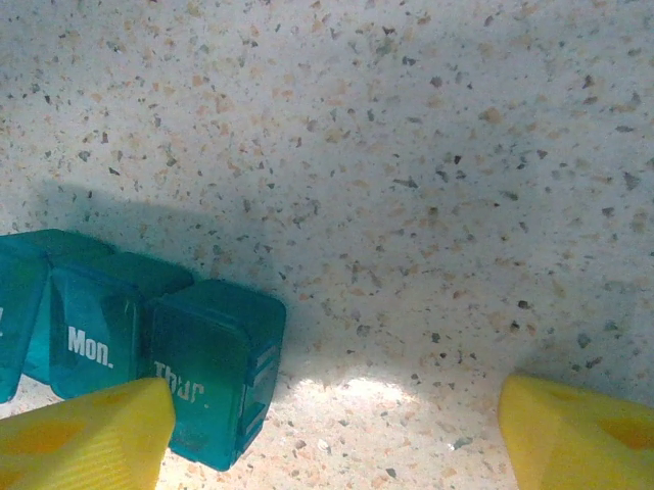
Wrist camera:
Not the pixel distance, the real one: how far is the point at (x=44, y=261) from the point at (x=544, y=19) (m)?

0.128 m.

Now determine: the point at (x=139, y=447) or the point at (x=44, y=261), which is farther from the camera?

The point at (x=44, y=261).

Give the depth of the point at (x=272, y=34) relative to the camera. [m]

0.097 m.

